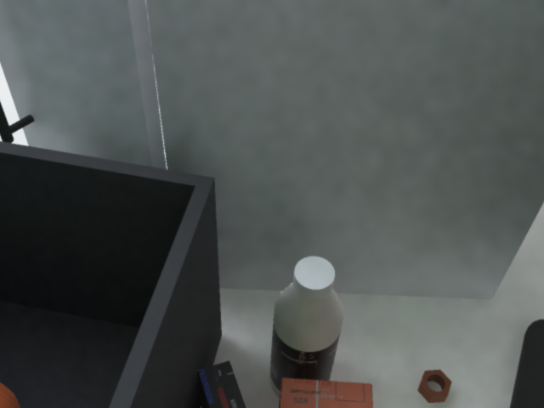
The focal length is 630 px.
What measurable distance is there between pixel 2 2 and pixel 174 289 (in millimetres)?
306

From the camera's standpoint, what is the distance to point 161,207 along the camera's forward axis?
0.471 metres

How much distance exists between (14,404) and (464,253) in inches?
16.01

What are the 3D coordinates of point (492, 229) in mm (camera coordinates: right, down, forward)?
(200, 23, 569)

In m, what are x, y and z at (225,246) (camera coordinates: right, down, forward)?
(-0.044, 0.040, 0.599)

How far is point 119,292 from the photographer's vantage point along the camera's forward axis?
573 millimetres

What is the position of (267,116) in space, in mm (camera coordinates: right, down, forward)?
(-4, -66, 479)

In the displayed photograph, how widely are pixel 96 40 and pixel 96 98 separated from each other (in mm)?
64

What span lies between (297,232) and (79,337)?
0.232m

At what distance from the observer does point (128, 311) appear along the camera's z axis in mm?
595

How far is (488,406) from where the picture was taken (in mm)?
575

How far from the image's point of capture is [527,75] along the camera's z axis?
1.455ft

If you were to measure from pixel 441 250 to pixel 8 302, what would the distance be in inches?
16.74

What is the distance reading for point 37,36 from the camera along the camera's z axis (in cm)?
51.6

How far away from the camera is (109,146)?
0.545 metres

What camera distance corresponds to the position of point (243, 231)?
58.2 cm

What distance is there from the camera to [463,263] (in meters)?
0.609
